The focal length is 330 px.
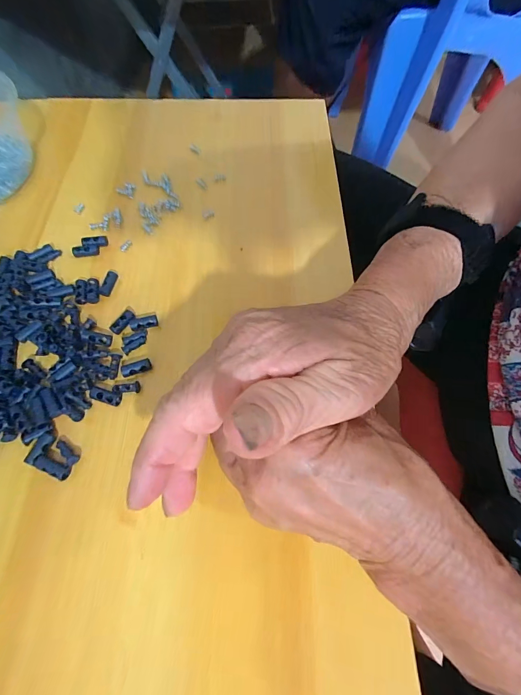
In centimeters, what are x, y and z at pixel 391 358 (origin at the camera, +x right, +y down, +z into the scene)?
(5.8, 0.5, 14.6)

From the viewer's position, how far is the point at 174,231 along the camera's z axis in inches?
10.58

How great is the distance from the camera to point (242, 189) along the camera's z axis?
0.949 ft

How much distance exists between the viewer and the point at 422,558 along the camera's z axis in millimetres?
133

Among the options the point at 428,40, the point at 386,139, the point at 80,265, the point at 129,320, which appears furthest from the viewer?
the point at 386,139

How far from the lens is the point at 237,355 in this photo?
0.13 metres

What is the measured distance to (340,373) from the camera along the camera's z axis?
125 millimetres

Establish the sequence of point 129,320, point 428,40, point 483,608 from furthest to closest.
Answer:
point 428,40, point 129,320, point 483,608

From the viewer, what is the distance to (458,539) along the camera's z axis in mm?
134

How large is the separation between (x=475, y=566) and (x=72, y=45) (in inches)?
39.84

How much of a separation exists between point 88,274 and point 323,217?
19.3 centimetres

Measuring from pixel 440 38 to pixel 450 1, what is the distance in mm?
47

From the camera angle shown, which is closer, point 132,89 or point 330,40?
point 330,40

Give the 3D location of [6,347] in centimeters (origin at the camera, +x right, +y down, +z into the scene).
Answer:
(-16.5, 0.0, 21.3)

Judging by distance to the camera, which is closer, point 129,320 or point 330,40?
point 129,320

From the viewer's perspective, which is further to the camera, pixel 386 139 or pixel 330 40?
pixel 386 139

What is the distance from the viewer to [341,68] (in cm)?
68.1

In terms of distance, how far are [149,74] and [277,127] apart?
2.202ft

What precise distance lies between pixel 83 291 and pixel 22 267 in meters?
0.05

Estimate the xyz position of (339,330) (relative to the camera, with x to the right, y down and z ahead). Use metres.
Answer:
(0.032, -0.007, 0.132)

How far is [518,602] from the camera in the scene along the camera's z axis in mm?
128

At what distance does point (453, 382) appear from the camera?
0.32m

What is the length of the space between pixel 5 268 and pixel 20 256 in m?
0.01
